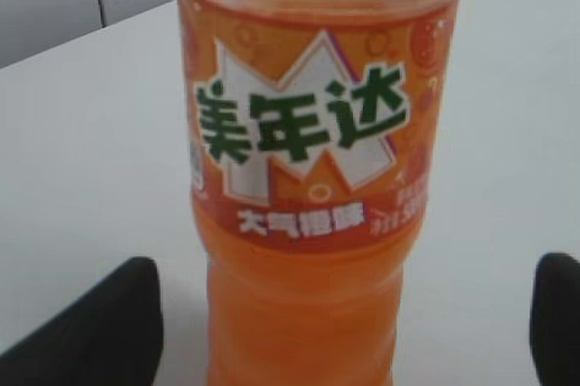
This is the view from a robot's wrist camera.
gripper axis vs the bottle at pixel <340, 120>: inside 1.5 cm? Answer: Nope
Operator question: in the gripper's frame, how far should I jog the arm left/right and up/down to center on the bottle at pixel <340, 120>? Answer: Left by 0.1 cm / up by 3.4 cm
